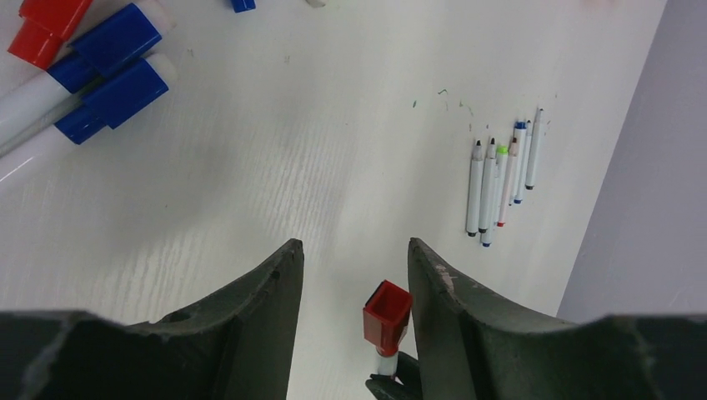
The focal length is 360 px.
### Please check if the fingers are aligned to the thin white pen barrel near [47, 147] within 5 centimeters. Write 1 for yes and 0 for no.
0

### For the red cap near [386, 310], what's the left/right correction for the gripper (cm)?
Right 1.0 centimeters.

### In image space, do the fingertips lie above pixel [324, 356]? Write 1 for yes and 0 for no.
1.

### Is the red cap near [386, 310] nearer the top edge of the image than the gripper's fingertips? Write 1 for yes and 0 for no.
0.

